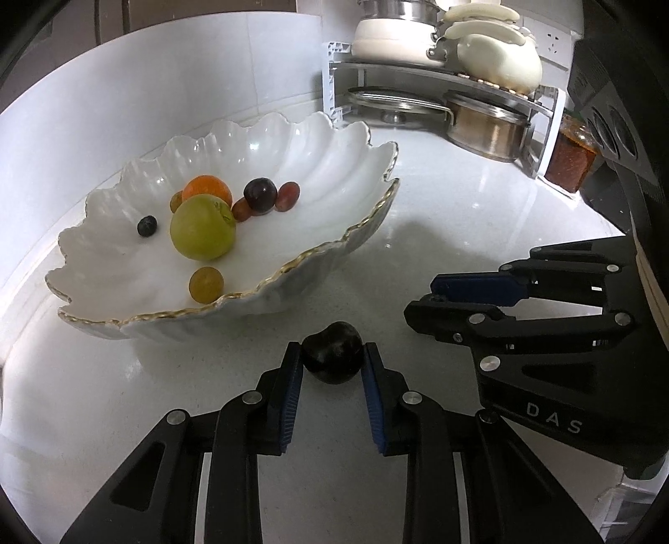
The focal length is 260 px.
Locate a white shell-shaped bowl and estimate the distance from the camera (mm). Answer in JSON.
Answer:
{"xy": [335, 142], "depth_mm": 220}

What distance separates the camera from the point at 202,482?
91mm

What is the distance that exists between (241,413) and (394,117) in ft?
1.777

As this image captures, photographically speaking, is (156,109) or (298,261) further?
(156,109)

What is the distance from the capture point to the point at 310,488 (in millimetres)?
92

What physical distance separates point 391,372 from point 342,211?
0.424ft

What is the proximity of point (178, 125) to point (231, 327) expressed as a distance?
308mm

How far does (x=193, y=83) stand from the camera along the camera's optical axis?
23.7 centimetres

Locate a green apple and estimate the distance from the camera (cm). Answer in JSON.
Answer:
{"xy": [203, 228], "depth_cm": 14.9}

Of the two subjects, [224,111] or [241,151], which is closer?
[241,151]

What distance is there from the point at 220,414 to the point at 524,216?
0.325 meters

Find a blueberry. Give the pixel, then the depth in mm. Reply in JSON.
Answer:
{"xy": [147, 226], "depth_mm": 201}

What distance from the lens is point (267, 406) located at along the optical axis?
7.5 centimetres

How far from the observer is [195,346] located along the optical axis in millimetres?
142

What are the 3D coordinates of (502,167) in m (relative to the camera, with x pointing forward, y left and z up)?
(0.320, -0.280, 0.191)

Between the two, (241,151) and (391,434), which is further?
(241,151)

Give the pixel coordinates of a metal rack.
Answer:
[443, 75]

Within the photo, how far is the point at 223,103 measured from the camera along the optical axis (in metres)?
0.295

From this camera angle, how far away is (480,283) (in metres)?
0.120

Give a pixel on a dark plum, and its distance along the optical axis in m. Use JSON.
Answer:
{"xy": [333, 358], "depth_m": 0.108}

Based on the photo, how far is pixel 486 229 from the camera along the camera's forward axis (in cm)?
20.9

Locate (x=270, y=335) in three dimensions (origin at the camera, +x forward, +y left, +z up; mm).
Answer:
(147, 36, -30)
